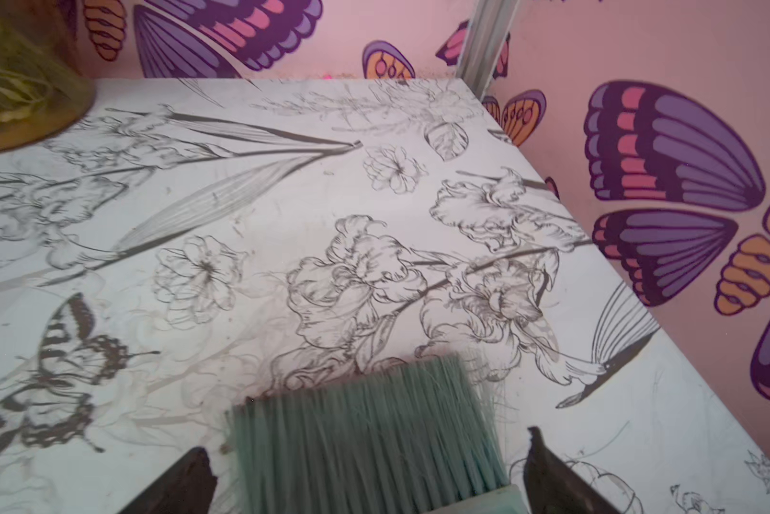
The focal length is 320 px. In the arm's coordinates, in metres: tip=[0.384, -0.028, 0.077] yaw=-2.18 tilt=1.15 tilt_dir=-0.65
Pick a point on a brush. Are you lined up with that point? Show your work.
Brush: at (362, 437)
Spot straight below the gripper: (354, 497)
Gap right in the image ≈ 0.003 m
Gap up in the image ≈ 0.023 m
Image right, in the arm's axes = (cos(yaw), sin(yaw)) = (cos(-2.18), sin(-2.18)) = (-0.572, -0.820)
Image up, in the arm's axes = (-sin(yaw), cos(yaw)) = (0.820, -0.572)
Move = gap right × image right + gap up × image up = 0.003 × (-0.572, -0.820) + 0.023 × (0.820, -0.572) = (0.017, -0.016) m
Target = tip + move = (0.384, -0.028) + (0.017, -0.016) = (0.401, -0.044) m
Distance to move = √(0.017² + (-0.016)²) = 0.023 m
Lined up (within 0.02 m)? 0.023 ≥ 0.02, so no
